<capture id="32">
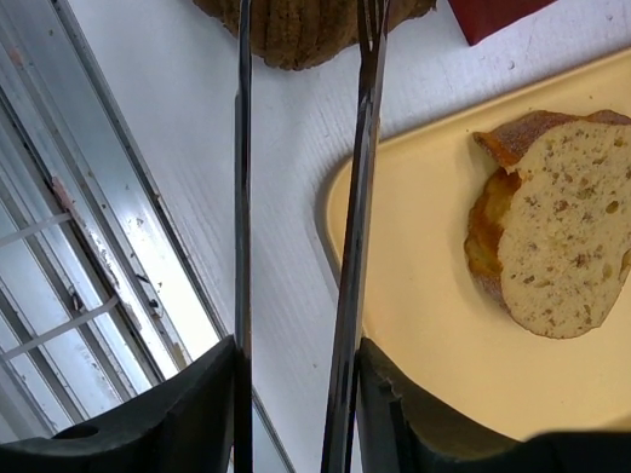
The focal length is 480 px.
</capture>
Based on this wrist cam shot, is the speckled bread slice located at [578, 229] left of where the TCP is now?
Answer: No
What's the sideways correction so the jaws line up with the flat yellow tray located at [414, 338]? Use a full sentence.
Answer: The lateral move that lines the hand up with the flat yellow tray located at [414, 338] is 2.4 inches to the right.
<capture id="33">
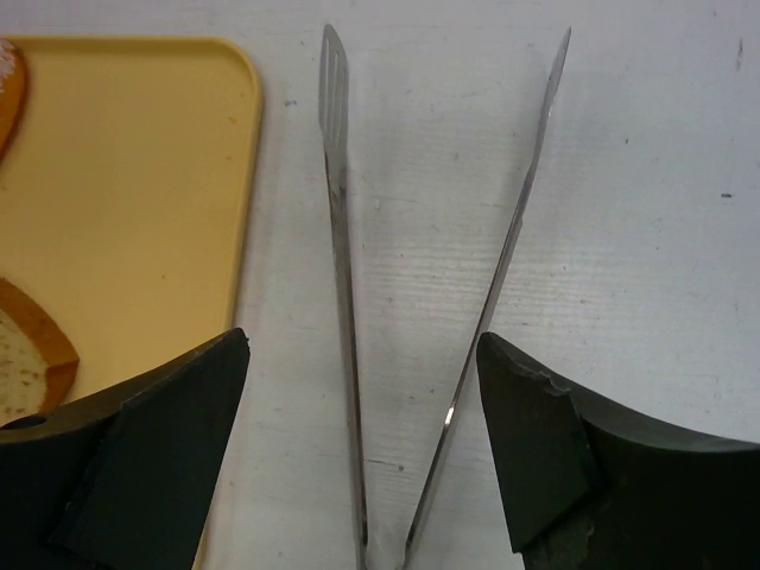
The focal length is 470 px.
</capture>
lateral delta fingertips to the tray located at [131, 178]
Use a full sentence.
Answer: Seen from the wrist camera, the tray located at [131, 178] is offset from the fingertips by 5.4 inches to the left.
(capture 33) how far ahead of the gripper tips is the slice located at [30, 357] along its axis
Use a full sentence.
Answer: Along the tool axis, the slice located at [30, 357] sits beyond the tool tip by 1.7 inches.
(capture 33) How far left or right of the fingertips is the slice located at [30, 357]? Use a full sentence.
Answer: Compared with the fingertips, the slice located at [30, 357] sits off to the side by 6.9 inches to the left.
